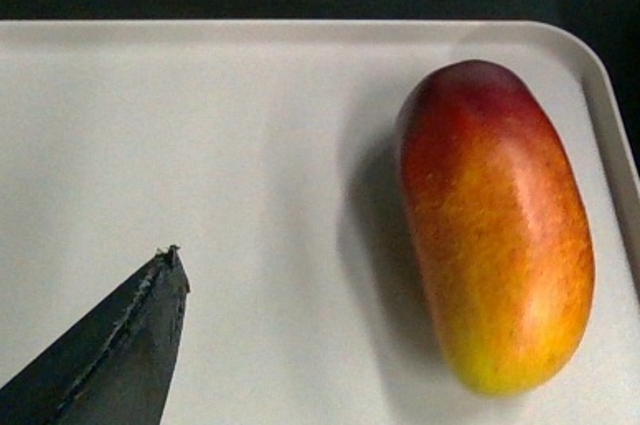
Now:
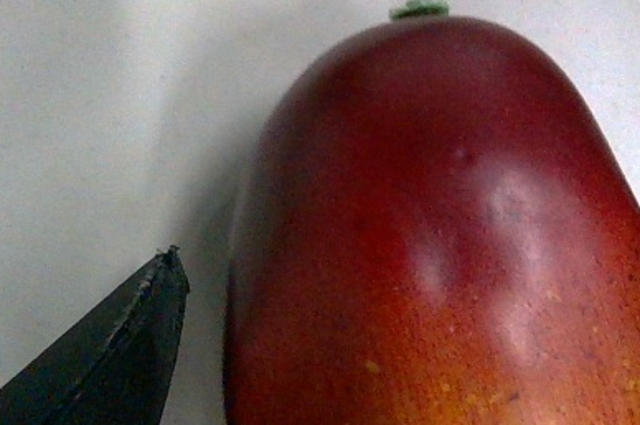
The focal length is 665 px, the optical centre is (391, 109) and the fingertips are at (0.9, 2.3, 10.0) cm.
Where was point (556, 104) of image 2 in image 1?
[524, 92]
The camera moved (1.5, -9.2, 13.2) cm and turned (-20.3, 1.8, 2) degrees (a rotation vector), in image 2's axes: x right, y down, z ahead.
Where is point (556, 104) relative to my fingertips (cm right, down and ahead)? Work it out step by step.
Match in image 1: (524, 92)
Lens distortion: small
With the camera's turn undone = (524, 92) rotated by (20.3, -1.8, -2) degrees = (507, -160)
Shift in y = -160 − 104 = -264 px
Pixels from centre = -160 − 109 = -269 px
Depth = (focal length × move down − pixels from centre × move ahead) ÷ shift = (665 × (-9.2) − (-269) × 13.2) ÷ (-264) = (-6118 − (-3550.8)) ÷ (-264) = -2567.2 ÷ (-264) = 9.7 cm
Right of the camera = (x − centre x) × depth ÷ focal length = (556 − 391) × 9.7 ÷ 665 = 2.4 cm
Down from the camera = (y − centre y) × depth ÷ focal length = (104 − 109) × 9.7 ÷ 665 = -0.1 cm
Offset = (right, down, depth) − fingertips = (2.4, -0.1, 9.7) − (0.9, 2.3, 10.0) = (1.5, -2.4, -0.3) cm
Would closing now pinch that exact spot? no
